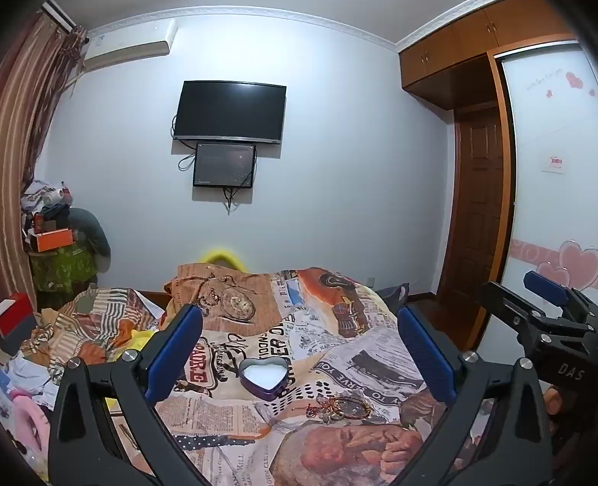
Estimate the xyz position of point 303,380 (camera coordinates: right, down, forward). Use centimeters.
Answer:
(0.8, 26.2, 38.8)

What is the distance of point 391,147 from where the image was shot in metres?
1.698

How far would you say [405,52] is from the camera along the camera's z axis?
142.4 cm

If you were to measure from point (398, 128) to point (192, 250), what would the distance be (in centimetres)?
188.1

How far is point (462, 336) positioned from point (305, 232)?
1.591 metres

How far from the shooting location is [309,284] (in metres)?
0.952

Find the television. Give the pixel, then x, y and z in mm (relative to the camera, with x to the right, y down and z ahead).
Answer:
(229, 111), at (-443, -838, 1277)

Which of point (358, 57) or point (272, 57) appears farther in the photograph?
point (358, 57)

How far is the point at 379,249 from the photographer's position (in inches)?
73.27

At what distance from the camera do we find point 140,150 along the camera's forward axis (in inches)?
48.28

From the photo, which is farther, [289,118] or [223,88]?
[289,118]

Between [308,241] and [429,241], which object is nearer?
[308,241]

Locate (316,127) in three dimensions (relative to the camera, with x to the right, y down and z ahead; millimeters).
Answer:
(121, -821, 1512)

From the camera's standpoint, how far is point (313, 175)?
158.4 cm

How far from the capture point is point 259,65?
4.264 ft

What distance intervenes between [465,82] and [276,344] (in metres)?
2.086

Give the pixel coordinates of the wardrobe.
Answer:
(470, 64)

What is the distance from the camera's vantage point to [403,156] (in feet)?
5.716

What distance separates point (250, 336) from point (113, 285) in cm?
145.1
